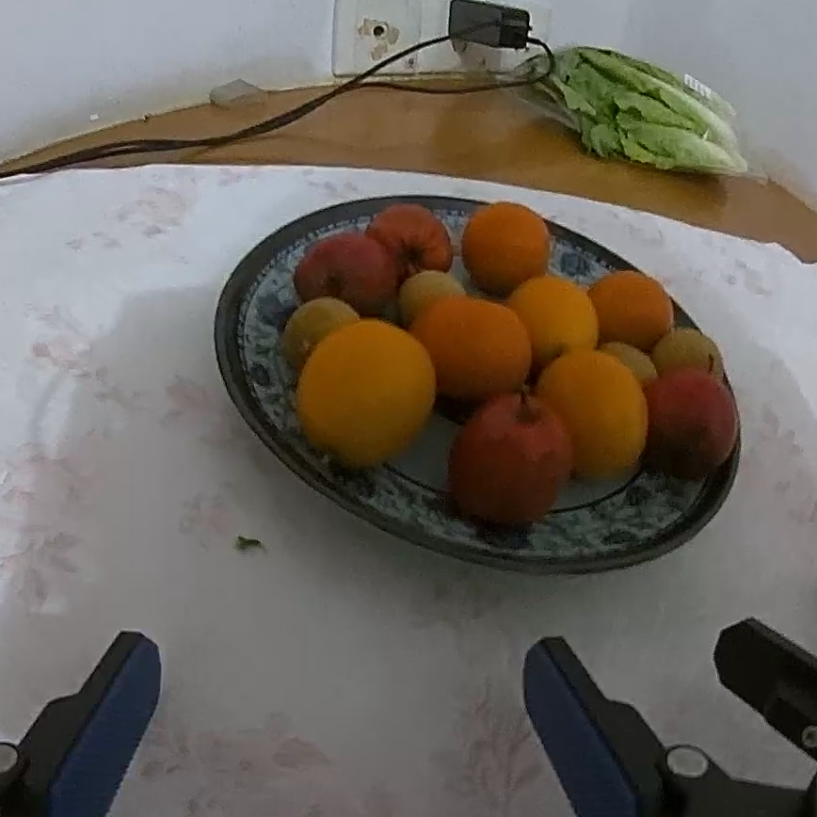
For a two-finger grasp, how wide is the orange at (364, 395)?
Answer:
~3.2 cm
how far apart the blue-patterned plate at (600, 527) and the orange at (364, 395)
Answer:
~7.1 cm
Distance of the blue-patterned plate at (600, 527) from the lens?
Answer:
~14.2 cm
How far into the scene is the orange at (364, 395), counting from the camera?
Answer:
~13.2 cm
